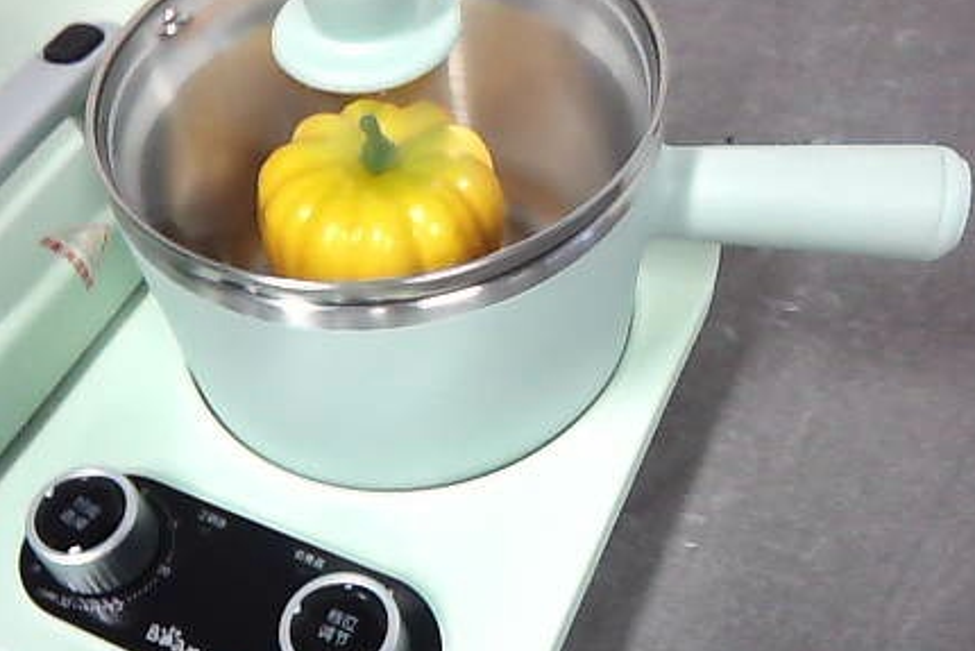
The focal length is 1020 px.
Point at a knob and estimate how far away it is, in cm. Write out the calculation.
Pixel: (94, 536)
Edges: (53, 481), (132, 580)
Size in pixels = √((132 - 53)² + (580 - 481)²) = 127 px
True size ≈ 3.8 cm
Depth = focal length · true size / size in pixels = 1020 · 3.8 / 127 = 30.5 cm
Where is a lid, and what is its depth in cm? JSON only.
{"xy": [547, 71], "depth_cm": 30.3}
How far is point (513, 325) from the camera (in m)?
0.26
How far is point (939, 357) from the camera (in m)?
0.39
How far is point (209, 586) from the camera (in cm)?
29.7
